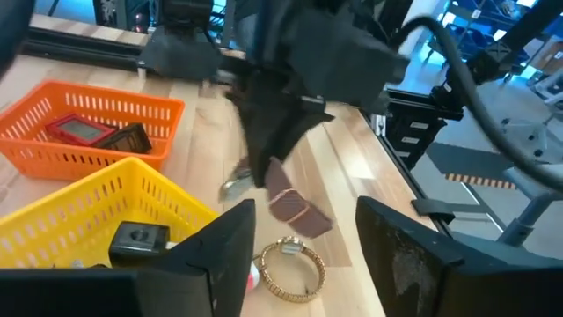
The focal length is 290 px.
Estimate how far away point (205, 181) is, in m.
0.336
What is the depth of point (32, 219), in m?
0.203
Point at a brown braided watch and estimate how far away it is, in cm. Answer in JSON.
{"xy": [292, 246], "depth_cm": 28.0}
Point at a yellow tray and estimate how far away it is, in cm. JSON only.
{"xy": [57, 232], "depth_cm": 22.3}
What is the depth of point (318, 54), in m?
0.156
